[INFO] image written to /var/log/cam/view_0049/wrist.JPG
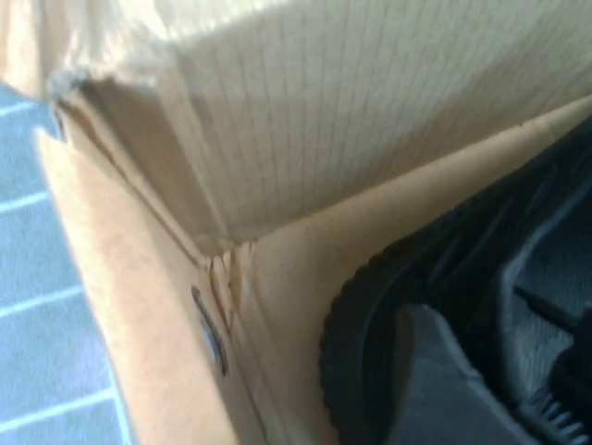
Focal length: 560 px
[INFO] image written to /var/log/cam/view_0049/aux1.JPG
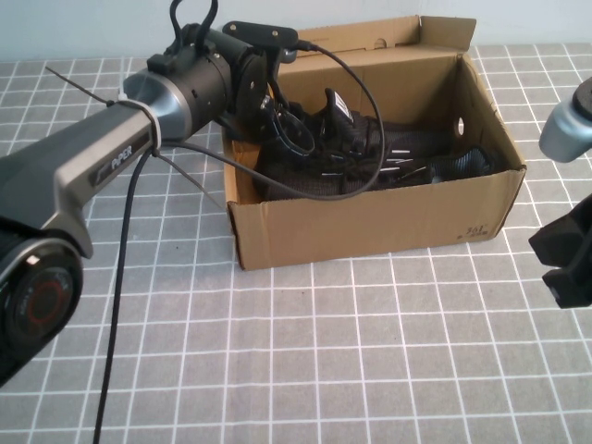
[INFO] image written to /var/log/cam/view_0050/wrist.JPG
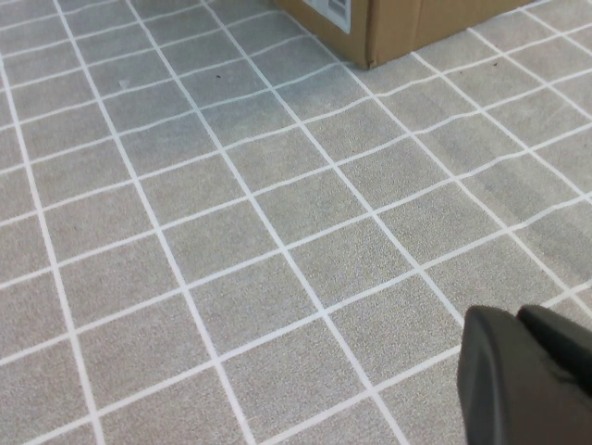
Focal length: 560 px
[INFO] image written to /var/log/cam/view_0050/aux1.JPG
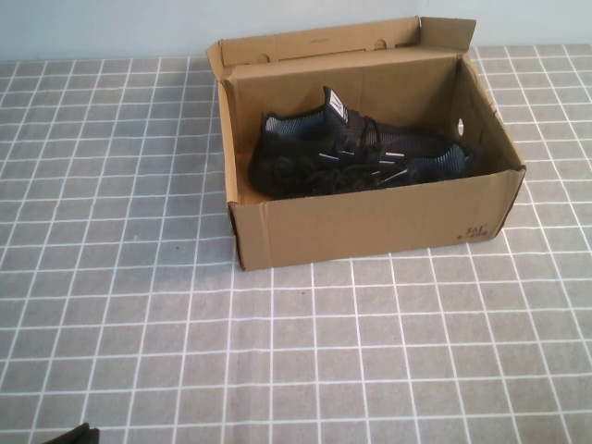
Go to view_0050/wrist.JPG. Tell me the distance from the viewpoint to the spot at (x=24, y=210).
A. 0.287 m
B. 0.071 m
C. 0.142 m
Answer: A
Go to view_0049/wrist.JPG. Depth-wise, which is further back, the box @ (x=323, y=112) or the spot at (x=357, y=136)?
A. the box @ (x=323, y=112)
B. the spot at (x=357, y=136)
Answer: B
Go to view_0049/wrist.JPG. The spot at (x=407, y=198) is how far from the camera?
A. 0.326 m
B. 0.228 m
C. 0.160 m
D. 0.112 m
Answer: B
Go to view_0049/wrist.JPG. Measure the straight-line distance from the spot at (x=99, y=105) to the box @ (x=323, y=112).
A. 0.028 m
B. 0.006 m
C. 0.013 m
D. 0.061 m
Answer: D
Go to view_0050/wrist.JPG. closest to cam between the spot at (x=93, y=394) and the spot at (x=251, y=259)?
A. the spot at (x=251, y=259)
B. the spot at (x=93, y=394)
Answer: B
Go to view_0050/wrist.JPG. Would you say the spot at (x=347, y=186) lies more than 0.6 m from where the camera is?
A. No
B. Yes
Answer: A
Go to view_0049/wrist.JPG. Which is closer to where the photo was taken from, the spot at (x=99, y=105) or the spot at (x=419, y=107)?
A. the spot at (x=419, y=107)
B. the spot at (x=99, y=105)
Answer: B
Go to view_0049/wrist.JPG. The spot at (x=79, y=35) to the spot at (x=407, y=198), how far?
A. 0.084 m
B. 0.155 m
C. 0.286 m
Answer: B
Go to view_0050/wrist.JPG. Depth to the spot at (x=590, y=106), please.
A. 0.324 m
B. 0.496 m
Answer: A
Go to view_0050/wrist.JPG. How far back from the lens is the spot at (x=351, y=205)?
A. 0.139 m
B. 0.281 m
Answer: B
